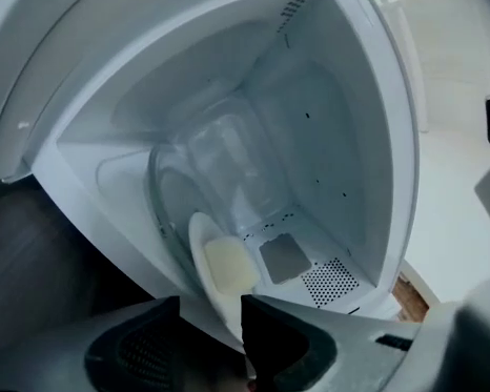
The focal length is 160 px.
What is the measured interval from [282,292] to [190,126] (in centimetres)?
34.6

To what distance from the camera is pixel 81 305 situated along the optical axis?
5.3 cm

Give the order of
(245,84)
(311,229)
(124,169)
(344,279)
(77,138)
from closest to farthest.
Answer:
1. (77,138)
2. (124,169)
3. (344,279)
4. (245,84)
5. (311,229)

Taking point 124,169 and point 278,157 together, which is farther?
point 278,157

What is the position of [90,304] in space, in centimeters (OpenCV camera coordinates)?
(-10.2, 7.1, 5.9)

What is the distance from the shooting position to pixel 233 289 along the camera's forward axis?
0.134m

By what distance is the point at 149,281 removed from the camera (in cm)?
9.3

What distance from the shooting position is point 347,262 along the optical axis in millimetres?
215

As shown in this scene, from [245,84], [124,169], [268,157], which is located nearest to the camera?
[124,169]

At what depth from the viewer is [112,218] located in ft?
0.250

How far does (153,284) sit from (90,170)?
94mm

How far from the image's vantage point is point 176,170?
8.98 inches

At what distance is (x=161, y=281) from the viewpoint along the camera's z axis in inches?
3.77

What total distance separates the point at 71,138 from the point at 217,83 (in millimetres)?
224

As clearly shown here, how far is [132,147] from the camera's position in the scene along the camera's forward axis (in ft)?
0.467

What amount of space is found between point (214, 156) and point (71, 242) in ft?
1.001

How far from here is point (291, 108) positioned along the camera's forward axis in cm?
22.4

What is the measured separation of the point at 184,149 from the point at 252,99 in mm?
168

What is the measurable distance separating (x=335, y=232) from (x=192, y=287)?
0.808 feet

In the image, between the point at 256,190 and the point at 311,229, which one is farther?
the point at 256,190

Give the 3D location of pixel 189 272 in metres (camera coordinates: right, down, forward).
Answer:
(-0.047, 0.067, 0.122)

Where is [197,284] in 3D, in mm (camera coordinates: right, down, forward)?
(-41, 79, 123)

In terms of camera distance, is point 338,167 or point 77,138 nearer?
point 77,138
